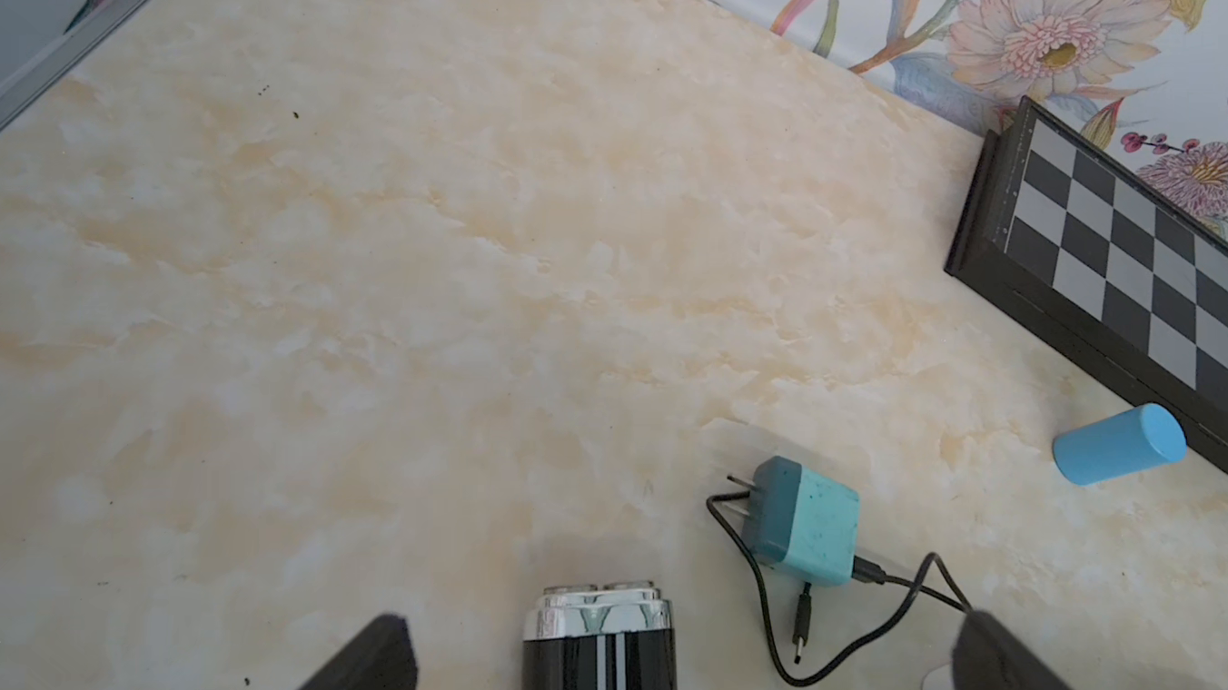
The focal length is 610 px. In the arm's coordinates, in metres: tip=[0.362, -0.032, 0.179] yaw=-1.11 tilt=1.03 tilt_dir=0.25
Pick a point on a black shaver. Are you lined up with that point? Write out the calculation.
Black shaver: at (600, 641)
Going straight down, the gripper lands at: (555, 668)
Gap right in the image ~ 0.014 m
Gap up in the image ~ 0.009 m
Image right, in the arm's axes = (cos(yaw), sin(yaw)) = (cos(-1.11), sin(-1.11)) = (0.445, -0.896)
Image up, in the arm's axes = (-sin(yaw), cos(yaw)) = (0.896, 0.445)
Move = gap right * image right + gap up * image up = 0.014 * (0.445, -0.896) + 0.009 * (0.896, 0.445) = (0.014, -0.009) m
Target = tip + move = (0.362, -0.032) + (0.014, -0.009) = (0.376, -0.041) m
Distance to move = sqrt(0.014**2 + (-0.009)**2) = 0.017 m
Lined up (within 0.02 m)? 0.017 < 0.02, so yes
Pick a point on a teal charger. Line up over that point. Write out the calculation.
Teal charger: at (800, 531)
Going straight down, the gripper lands at: (555, 668)
Gap right in the image ~ 0.099 m
Gap up in the image ~ 0.049 m
Image right, in the arm's axes = (cos(yaw), sin(yaw)) = (cos(-1.11), sin(-1.11)) = (0.445, -0.896)
Image up, in the arm's axes = (-sin(yaw), cos(yaw)) = (0.896, 0.445)
Move = gap right * image right + gap up * image up = 0.099 * (0.445, -0.896) + 0.049 * (0.896, 0.445) = (0.088, -0.067) m
Target = tip + move = (0.362, -0.032) + (0.088, -0.067) = (0.450, -0.099) m
Distance to move = sqrt(0.088**2 + (-0.067)**2) = 0.111 m
Lined up to begin with (within 0.02 m)? 0.111 >= 0.02, so no
